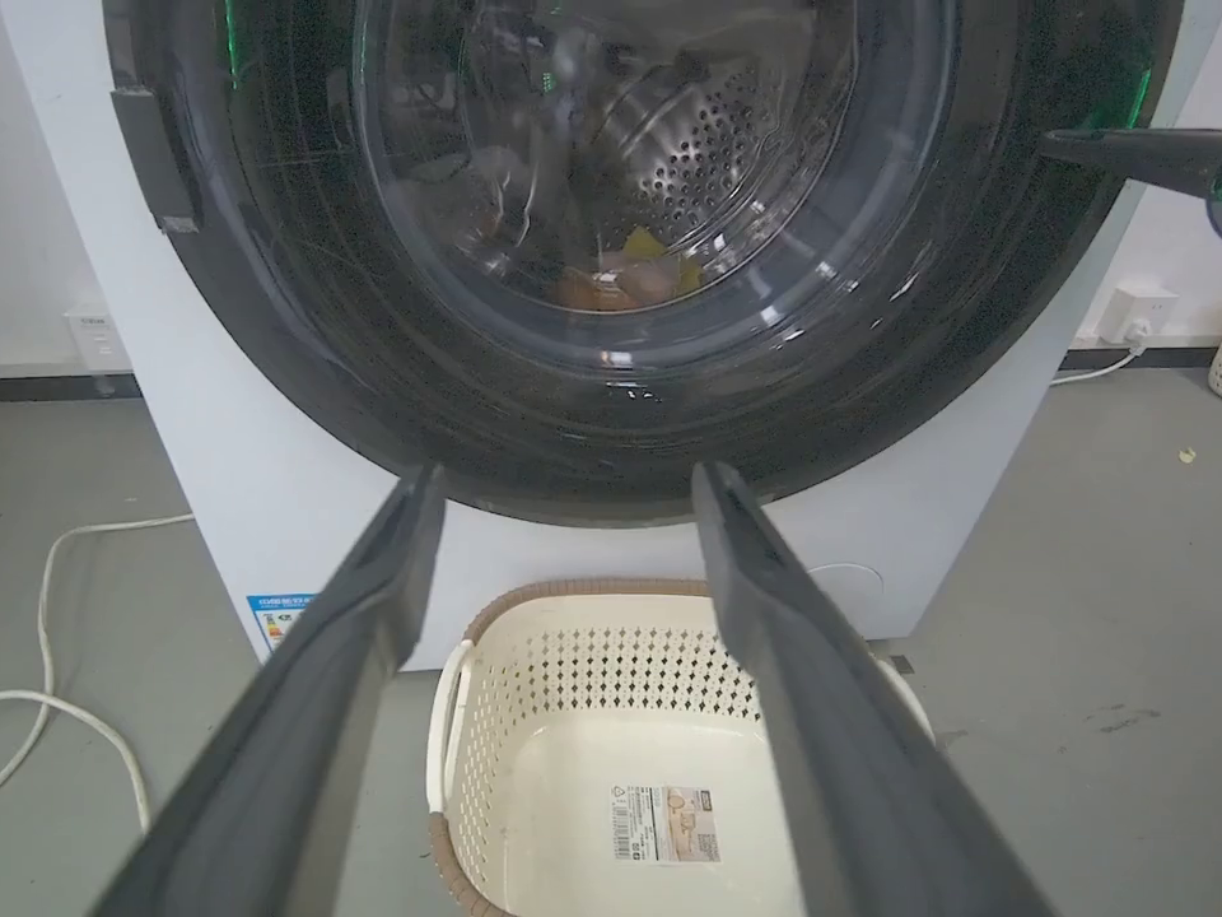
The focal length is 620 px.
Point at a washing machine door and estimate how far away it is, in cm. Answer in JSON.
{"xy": [301, 317], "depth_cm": 33.0}
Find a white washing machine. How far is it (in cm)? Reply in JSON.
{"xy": [275, 483], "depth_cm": 42.7}
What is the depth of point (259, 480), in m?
0.42
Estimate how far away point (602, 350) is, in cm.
41.4
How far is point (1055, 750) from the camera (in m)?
0.55
